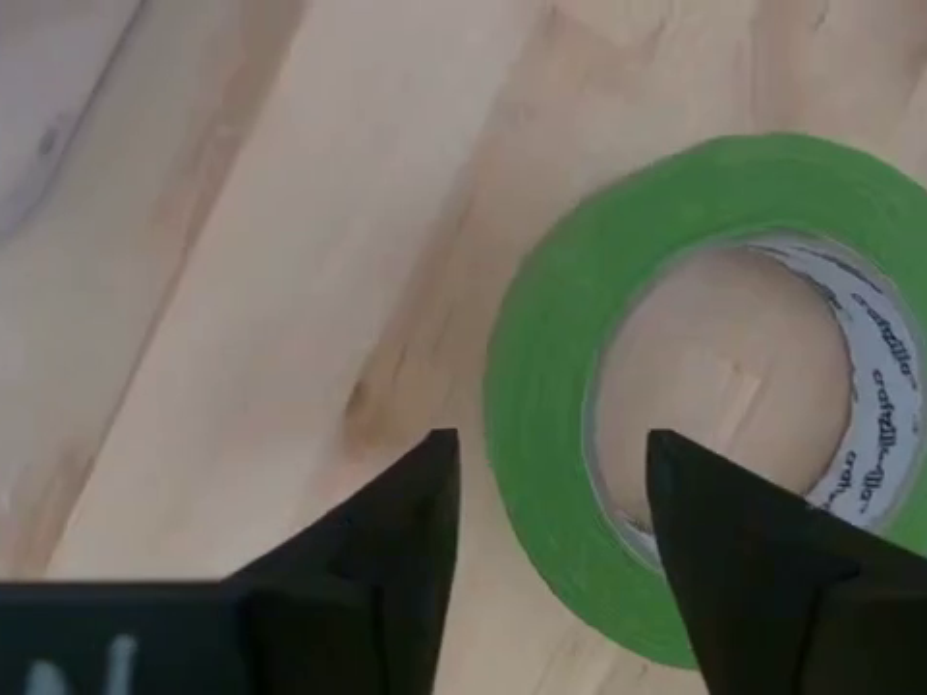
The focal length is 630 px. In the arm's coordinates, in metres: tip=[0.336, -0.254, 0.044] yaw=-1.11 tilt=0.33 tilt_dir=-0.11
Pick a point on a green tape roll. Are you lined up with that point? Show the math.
Green tape roll: at (794, 195)
Going straight down, the gripper lands at: (526, 432)
Gap right in the image ≈ 0.059 m
Gap up in the image ≈ 0.051 m
Image right, in the arm's axes = (cos(yaw), sin(yaw)) = (cos(-1.11), sin(-1.11)) = (0.445, -0.896)
Image up, in the arm's axes = (-sin(yaw), cos(yaw)) = (0.896, 0.445)
Move = gap right × image right + gap up × image up = 0.059 × (0.445, -0.896) + 0.051 × (0.896, 0.445) = (0.072, -0.030) m
New position = tip + move = (0.336, -0.254) + (0.072, -0.030) = (0.408, -0.284) m
Distance to move = √(0.072² + (-0.030)²) = 0.078 m
Lined up (within 0.02 m)? 0.078 ≥ 0.02, so no
